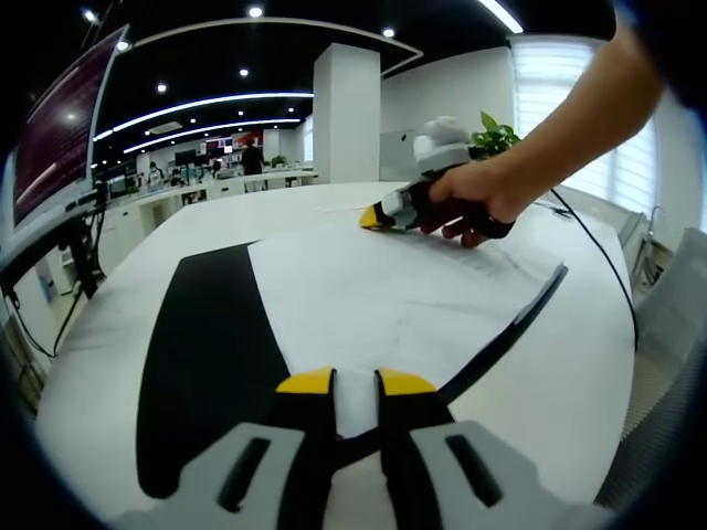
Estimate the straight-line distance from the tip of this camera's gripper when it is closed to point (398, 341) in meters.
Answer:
0.036

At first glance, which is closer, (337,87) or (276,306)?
(276,306)

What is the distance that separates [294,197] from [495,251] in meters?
0.627

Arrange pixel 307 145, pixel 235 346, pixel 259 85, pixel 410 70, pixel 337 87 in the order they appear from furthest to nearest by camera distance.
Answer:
pixel 307 145
pixel 259 85
pixel 410 70
pixel 337 87
pixel 235 346

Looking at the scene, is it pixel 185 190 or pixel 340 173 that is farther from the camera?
pixel 340 173

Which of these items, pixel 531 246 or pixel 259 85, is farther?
pixel 259 85

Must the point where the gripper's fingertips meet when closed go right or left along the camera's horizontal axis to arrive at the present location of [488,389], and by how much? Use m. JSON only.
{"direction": "right", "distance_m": 0.074}

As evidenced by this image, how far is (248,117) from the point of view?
5123 millimetres

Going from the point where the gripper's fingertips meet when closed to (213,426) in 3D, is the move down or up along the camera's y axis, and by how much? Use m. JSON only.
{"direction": "down", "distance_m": 0.025}

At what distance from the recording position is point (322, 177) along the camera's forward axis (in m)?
2.880

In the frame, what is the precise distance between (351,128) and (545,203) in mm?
2369

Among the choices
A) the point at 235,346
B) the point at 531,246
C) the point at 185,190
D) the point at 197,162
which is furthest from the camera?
the point at 197,162

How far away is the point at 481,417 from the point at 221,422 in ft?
0.444

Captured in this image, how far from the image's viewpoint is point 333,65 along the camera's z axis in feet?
6.815

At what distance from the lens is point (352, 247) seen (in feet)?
0.927

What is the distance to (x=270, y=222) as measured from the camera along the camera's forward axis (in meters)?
0.426

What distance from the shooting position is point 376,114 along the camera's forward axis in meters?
2.628

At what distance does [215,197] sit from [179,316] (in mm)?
2220

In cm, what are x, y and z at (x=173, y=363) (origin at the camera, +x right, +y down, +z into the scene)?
(-12.6, 6.9, 11.2)

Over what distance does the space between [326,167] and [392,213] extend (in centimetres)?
275.1

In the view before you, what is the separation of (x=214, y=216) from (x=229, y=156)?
4737 mm

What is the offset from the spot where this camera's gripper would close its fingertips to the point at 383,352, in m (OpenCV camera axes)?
(0.013, -0.005, 0.018)

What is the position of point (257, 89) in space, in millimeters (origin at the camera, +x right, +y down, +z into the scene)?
(-2098, -3729, 3600)

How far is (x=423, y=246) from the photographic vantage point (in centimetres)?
28.1

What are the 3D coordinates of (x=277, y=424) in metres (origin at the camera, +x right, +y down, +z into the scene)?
(-0.029, 0.059, 0.067)

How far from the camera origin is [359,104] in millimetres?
2467

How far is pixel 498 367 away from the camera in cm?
11.9
